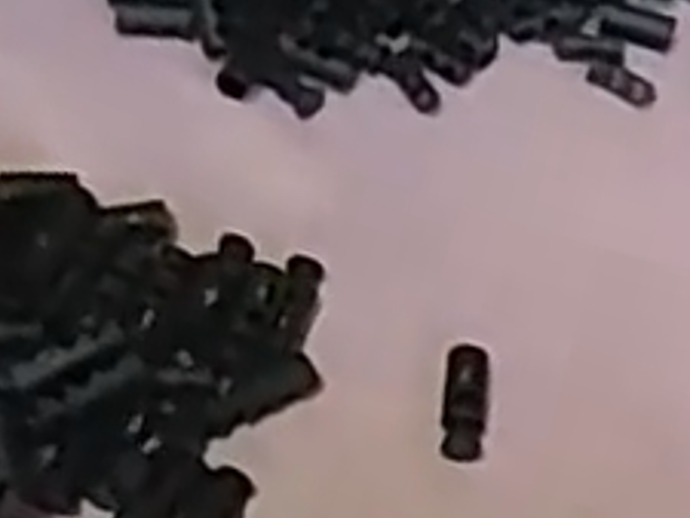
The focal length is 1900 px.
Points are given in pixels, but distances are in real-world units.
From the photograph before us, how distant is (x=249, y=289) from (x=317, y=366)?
0.072ft

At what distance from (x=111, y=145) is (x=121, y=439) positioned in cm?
8.0

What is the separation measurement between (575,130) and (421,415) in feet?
0.298

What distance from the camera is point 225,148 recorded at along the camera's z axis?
1.442 ft

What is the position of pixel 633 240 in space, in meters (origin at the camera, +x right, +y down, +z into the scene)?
(0.065, -0.004, 0.432)

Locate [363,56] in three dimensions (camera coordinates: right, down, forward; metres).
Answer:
(0.004, -0.049, 0.459)

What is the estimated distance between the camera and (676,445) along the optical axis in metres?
0.402

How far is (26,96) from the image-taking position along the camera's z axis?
0.444 m

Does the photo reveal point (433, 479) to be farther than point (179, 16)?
No

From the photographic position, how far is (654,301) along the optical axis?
0.423 m

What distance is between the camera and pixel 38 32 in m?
0.458

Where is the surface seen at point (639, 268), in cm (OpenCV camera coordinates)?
(6.6, 0.2, 42.8)

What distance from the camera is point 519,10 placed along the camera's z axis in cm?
46.7

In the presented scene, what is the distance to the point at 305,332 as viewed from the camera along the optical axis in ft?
1.340

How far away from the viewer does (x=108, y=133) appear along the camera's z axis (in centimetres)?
43.6

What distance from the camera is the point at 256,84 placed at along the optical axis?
451mm

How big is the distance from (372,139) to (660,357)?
8.5 centimetres

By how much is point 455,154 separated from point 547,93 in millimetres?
31

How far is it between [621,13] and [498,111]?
44 millimetres

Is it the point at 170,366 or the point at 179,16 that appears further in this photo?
the point at 179,16
